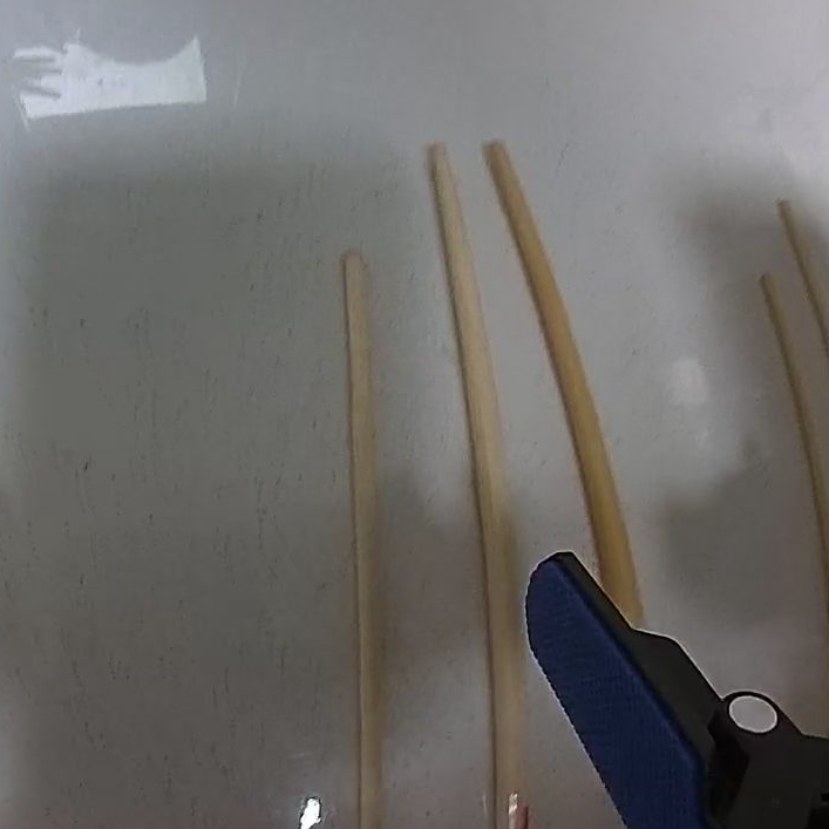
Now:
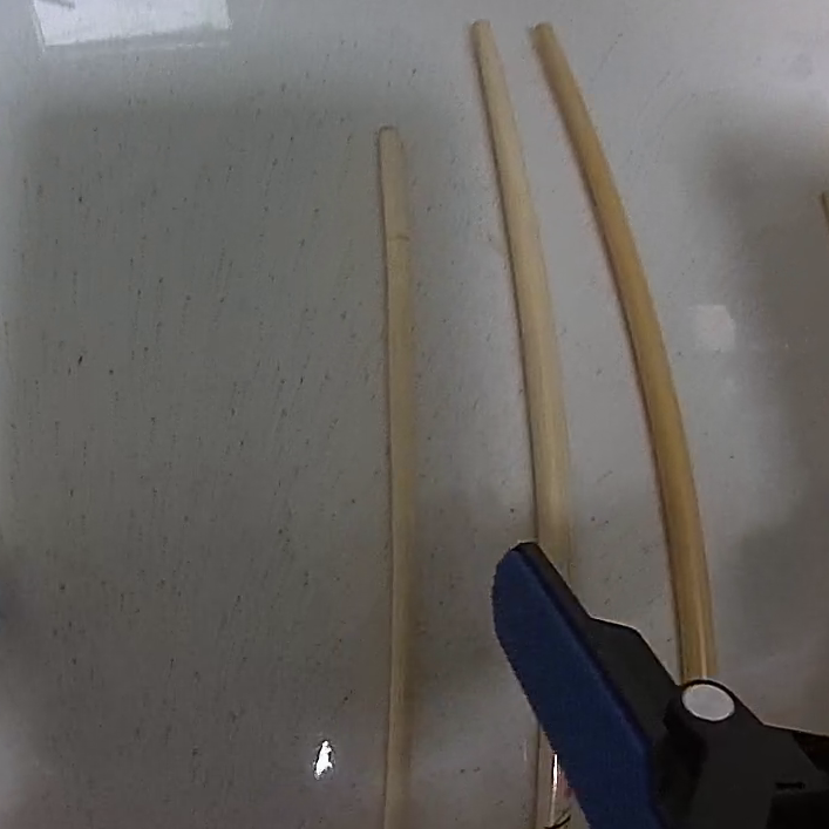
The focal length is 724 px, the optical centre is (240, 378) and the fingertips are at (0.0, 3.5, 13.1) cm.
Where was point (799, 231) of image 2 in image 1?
[749, 296]
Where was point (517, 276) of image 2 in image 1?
[468, 382]
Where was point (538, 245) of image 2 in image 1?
[486, 351]
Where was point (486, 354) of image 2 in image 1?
[439, 449]
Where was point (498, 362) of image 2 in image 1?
[451, 458]
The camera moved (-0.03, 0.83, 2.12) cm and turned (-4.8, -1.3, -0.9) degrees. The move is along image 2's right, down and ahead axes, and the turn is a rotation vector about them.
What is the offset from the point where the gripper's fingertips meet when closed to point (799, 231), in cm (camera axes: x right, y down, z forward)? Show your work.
Match in image 1: (749, 296)
Lens distortion: too large to triangulate
Depth ~ 15.4 cm
Right of the camera ~ 15.6 cm
Down from the camera ~ -4.1 cm
From the fingertips = (right, down, depth) - fingertips = (15.6, -4.1, 15.4) - (0.0, 3.5, 13.1) = (15.6, -7.6, 2.3) cm
Would closing now pinch that exact spot? no
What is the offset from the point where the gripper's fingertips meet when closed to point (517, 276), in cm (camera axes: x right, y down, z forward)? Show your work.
Match in image 1: (468, 382)
Lens distortion: too large to triangulate
Depth ~ 14.1 cm
Right of the camera ~ 5.7 cm
Down from the camera ~ -2.1 cm
From the fingertips = (right, down, depth) - fingertips = (5.7, -2.1, 14.1) - (0.0, 3.5, 13.1) = (5.7, -5.6, 1.0) cm
Would closing now pinch that exact spot? no
